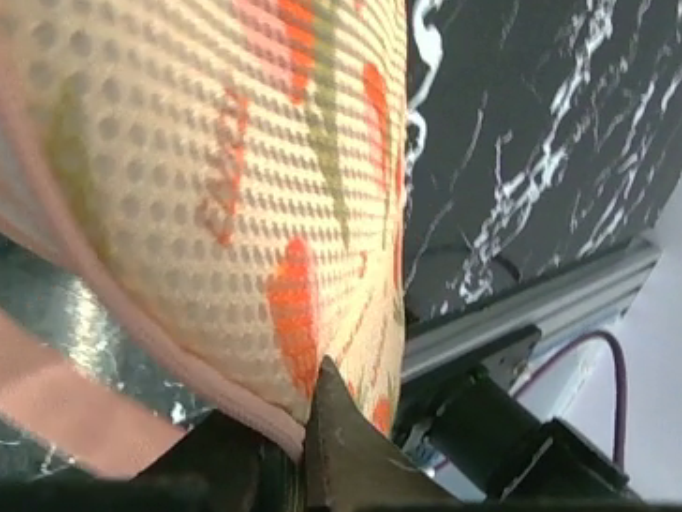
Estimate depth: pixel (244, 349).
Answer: 10.4 centimetres.
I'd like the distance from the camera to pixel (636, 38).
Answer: That's 41.7 centimetres.
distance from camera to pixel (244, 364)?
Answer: Around 10.3 centimetres.
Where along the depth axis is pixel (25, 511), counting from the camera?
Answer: 3.8 centimetres or so.
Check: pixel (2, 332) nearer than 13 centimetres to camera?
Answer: no
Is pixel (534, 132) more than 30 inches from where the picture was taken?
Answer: no
